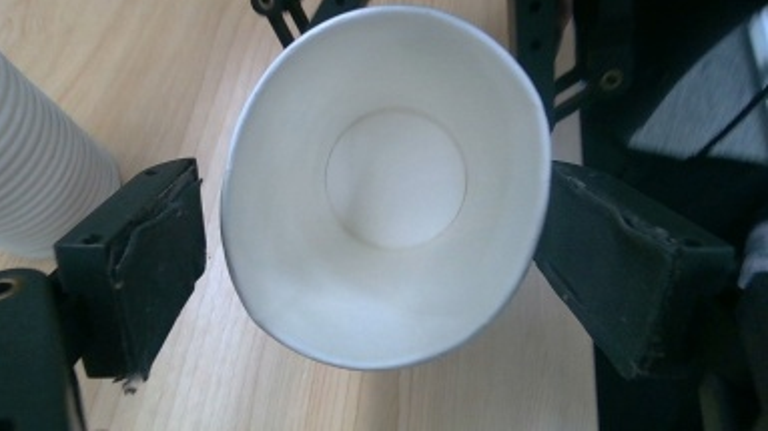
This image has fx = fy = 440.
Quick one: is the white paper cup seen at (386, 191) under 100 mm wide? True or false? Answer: True
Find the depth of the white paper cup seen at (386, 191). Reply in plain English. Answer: About 112 mm.
